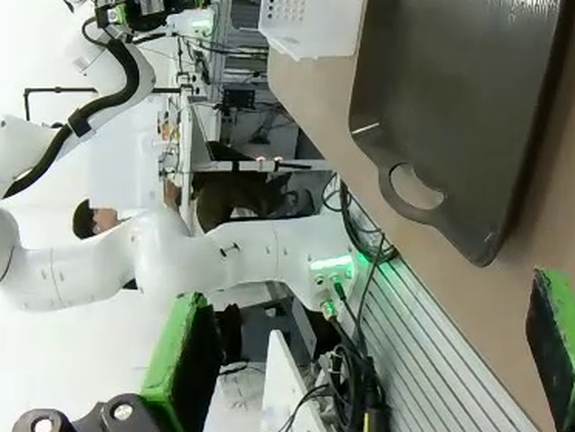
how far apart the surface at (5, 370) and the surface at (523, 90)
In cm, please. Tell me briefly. The distance of the surface at (5, 370) from the surface at (523, 90) is about 296.4 cm.
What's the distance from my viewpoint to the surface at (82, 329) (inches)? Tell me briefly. The surface at (82, 329) has a depth from the camera of 118.2 in.
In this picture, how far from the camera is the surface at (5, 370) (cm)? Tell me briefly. The surface at (5, 370) appears at a camera distance of 264.4 cm.
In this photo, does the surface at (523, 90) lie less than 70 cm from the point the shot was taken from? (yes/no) Yes
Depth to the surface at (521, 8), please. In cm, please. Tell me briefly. In this image, the depth of the surface at (521, 8) is roughly 36.3 cm.
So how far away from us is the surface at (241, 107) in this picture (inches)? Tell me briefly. Along the camera's viewing axis, the surface at (241, 107) is 112.0 in out.
